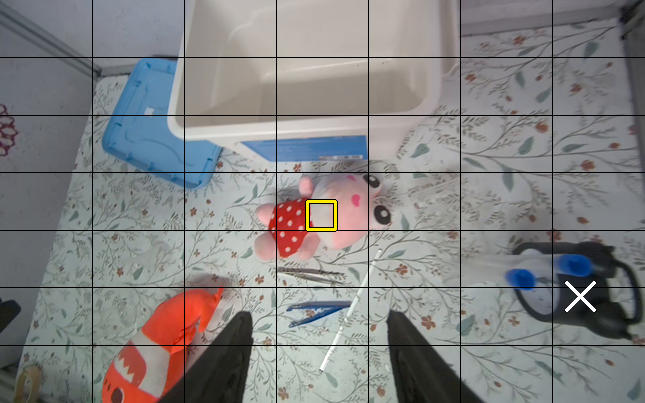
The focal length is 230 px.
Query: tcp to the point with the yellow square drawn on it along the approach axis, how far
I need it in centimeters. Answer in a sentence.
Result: The approach-axis offset between the TCP and the point with the yellow square drawn on it is 21.0 centimeters.
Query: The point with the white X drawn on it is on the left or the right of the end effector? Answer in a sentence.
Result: Relative to my fingers, the point with the white X drawn on it is on my right.
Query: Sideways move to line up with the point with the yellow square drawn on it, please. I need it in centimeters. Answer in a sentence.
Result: The side-to-side move that centers the gripper on the point with the yellow square drawn on it is 0.5 centimeters right.
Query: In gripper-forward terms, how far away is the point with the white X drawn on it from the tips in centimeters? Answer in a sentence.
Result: To be level with the point with the white X drawn on it, the gripper must still advance 9.7 centimeters.
